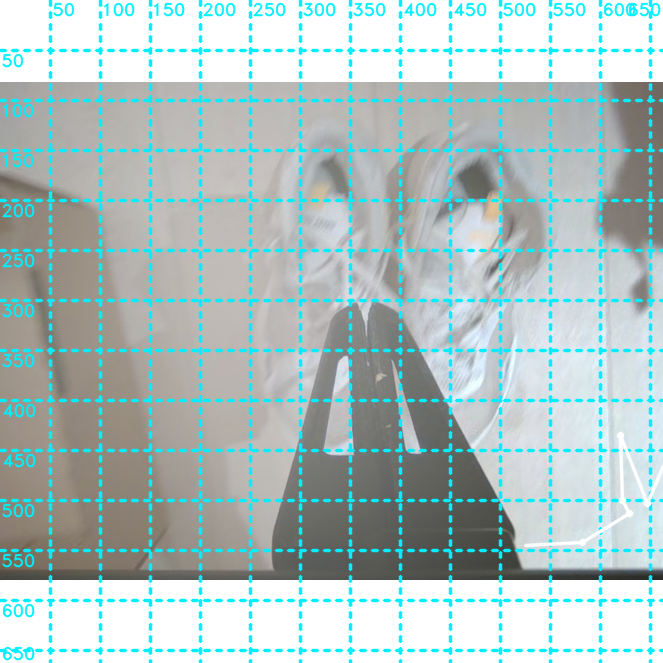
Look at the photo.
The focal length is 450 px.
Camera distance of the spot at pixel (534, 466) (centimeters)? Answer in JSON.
{"result_cm": 42.9}
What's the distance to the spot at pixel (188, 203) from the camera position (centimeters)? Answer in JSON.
{"result_cm": 42.5}
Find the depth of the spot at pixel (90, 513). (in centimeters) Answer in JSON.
{"result_cm": 33.7}
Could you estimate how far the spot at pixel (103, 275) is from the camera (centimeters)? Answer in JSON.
{"result_cm": 41.8}
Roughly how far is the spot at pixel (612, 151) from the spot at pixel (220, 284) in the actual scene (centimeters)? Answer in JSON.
{"result_cm": 37.7}
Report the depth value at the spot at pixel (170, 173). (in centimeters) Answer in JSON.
{"result_cm": 42.4}
